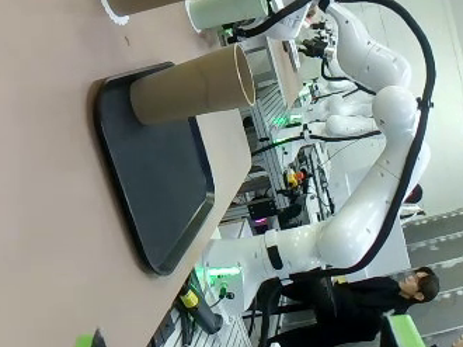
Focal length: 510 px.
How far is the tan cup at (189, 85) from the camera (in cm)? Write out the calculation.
Real size ≈ 7.2 cm
Edge pixels: (184, 61), (197, 115)
Apparent size = √((197 − 184)² + (115 − 61)²) = 56 px
Depth = focal length × real size / apparent size = 510 × 7.2 / 56 = 65.6 cm
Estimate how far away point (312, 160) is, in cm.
309.9
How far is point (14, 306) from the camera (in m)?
0.372
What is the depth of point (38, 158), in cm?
45.6
